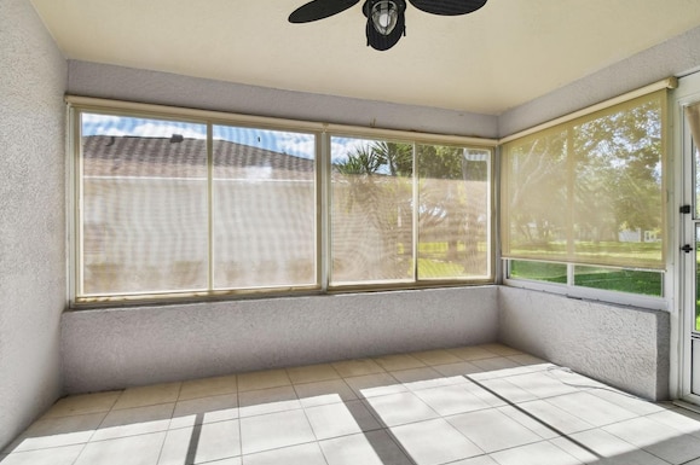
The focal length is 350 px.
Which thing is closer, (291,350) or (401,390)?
(401,390)

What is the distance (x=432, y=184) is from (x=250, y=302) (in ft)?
7.68

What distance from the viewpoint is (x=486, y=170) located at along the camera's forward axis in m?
4.32

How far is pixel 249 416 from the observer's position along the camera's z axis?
97.4 inches

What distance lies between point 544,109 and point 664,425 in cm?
292

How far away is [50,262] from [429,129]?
3.71 meters

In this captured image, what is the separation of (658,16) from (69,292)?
4.81 metres

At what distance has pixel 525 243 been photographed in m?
3.93

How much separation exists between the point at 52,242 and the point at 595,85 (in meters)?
4.67

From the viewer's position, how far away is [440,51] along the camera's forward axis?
284cm

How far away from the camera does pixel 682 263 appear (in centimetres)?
263

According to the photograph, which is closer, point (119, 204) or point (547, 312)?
point (119, 204)

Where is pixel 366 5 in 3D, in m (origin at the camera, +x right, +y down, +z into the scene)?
(0.09, -1.18, 1.87)

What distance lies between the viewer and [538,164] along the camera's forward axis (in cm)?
376

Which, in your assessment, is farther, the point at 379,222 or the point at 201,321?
the point at 379,222

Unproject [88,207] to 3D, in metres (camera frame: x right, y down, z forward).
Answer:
(-2.18, -0.21, 2.95)

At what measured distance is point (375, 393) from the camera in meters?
2.83

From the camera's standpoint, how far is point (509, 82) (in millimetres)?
3451

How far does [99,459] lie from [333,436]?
133cm

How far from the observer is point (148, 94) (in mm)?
3102

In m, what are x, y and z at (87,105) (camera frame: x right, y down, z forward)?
(-2.16, -1.04, 2.92)
